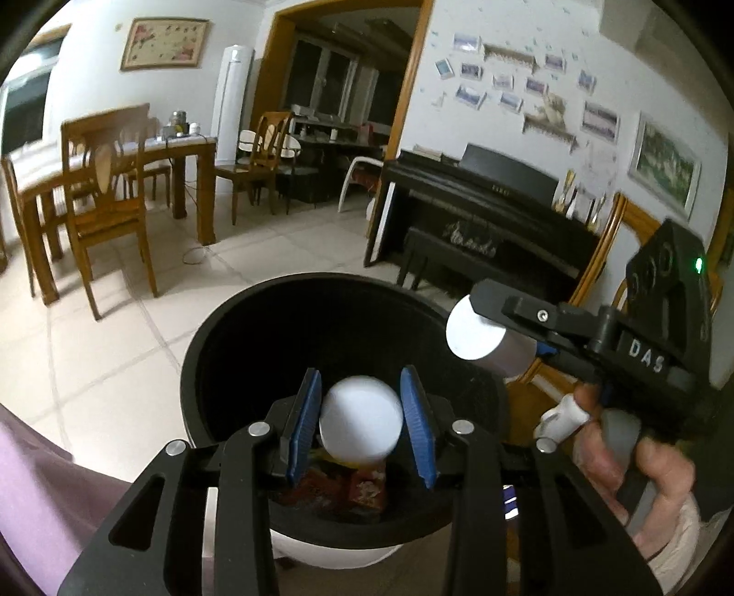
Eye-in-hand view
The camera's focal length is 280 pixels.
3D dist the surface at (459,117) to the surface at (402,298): 2.0 metres.
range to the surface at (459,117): 1.6 metres.
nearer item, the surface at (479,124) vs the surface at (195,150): The surface at (195,150).
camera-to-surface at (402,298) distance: 0.3 metres.
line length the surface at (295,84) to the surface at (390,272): 3.5 metres.
